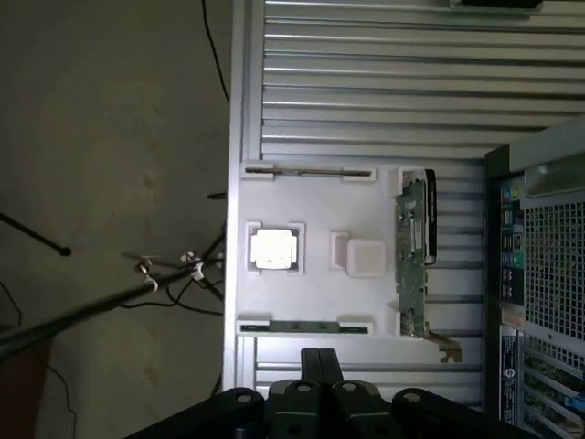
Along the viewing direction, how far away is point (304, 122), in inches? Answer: 16.5 in
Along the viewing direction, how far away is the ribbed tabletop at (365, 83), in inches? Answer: 16.5 in
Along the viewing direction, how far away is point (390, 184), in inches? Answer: 15.6 in
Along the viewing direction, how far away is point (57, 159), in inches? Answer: 50.4 in
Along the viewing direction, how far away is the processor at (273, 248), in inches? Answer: 15.4 in
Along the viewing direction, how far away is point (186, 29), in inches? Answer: 50.9 in
